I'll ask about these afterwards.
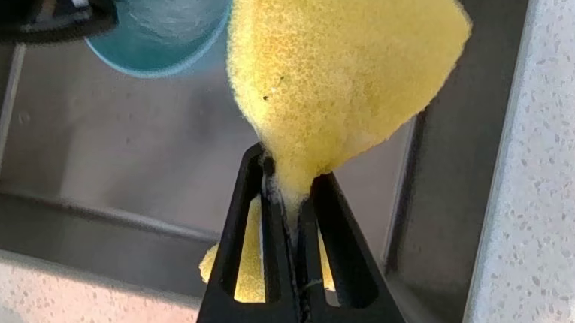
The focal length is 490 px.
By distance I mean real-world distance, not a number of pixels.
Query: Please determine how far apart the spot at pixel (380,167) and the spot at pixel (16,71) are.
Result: About 44.1cm.
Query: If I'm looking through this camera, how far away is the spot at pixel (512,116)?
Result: About 35.1cm.
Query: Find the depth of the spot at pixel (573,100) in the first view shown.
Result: About 35.1cm.
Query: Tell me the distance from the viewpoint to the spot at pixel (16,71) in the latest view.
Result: About 55.1cm.
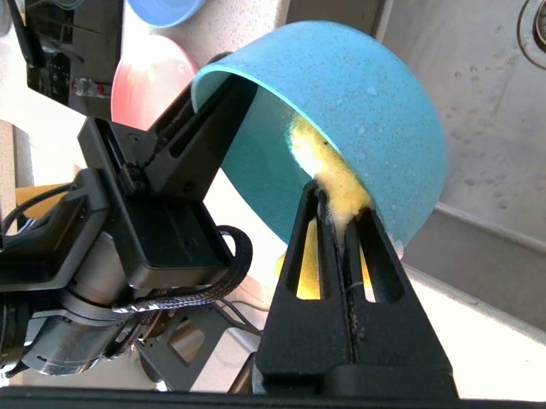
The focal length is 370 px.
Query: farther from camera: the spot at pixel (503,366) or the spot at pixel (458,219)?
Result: The spot at pixel (458,219).
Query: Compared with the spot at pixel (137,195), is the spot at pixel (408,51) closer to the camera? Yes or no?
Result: No.
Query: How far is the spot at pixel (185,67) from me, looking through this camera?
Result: About 46.6cm.
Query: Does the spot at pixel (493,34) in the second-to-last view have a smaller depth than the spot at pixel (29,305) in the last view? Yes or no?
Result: No.
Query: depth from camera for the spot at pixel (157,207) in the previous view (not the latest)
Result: About 53.9cm.
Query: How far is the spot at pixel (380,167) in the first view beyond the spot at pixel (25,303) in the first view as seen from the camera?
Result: About 21.2cm.
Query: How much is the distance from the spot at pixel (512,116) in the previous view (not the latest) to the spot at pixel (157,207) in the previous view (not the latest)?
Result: About 36.8cm.
